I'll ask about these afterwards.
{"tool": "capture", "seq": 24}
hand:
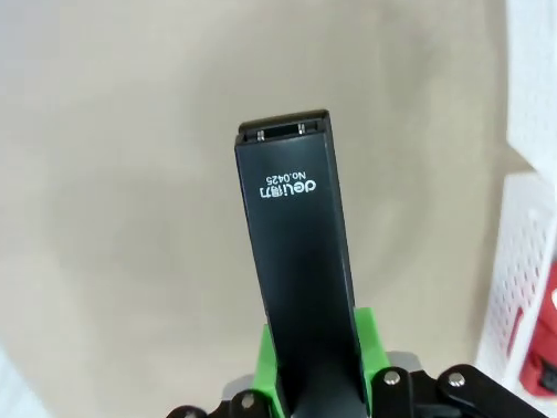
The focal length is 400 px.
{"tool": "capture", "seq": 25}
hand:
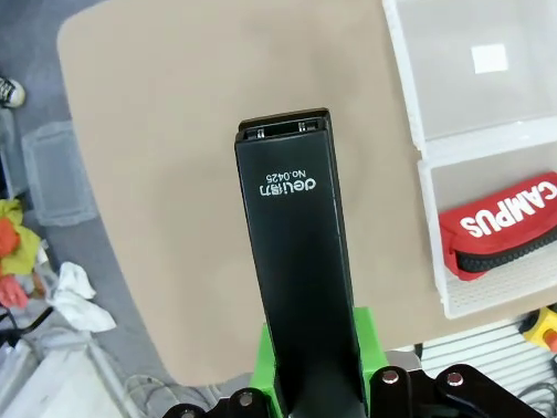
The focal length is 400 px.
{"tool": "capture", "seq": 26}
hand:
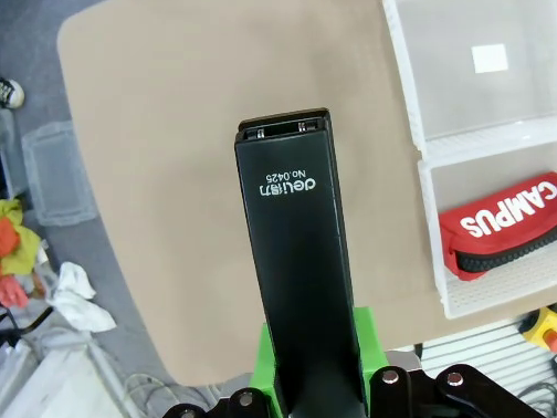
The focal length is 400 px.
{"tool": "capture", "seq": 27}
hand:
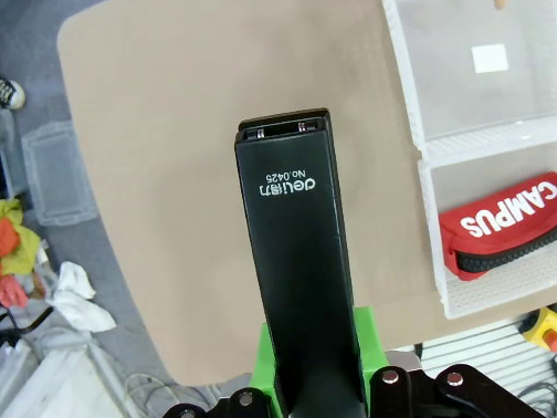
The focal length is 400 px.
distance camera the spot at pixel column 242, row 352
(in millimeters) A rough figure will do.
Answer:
595 mm.
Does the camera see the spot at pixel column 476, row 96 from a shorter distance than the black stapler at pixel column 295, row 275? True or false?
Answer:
False.
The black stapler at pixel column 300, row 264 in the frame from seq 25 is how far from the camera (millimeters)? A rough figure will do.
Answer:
112 mm.
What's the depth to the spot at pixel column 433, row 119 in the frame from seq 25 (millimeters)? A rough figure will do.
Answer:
478 mm.
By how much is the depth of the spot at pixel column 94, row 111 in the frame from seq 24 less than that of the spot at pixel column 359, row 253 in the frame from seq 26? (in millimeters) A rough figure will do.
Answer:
321 mm.
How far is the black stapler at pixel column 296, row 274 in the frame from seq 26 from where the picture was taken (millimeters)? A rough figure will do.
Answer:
113 mm.
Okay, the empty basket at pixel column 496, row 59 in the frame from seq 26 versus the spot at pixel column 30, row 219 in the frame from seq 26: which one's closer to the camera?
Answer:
The empty basket at pixel column 496, row 59 in the frame from seq 26.
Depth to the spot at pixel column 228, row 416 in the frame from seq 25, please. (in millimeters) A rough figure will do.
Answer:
97 mm.
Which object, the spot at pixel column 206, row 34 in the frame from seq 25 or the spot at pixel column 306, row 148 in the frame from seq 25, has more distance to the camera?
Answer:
The spot at pixel column 206, row 34 in the frame from seq 25.
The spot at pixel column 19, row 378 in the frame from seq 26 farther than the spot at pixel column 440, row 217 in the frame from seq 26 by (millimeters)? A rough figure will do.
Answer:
979 mm.
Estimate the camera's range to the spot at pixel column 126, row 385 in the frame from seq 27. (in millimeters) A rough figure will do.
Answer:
1748 mm.
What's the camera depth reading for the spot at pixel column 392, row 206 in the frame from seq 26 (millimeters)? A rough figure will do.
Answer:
517 mm.
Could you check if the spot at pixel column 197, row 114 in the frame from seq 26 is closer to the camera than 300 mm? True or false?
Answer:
False.
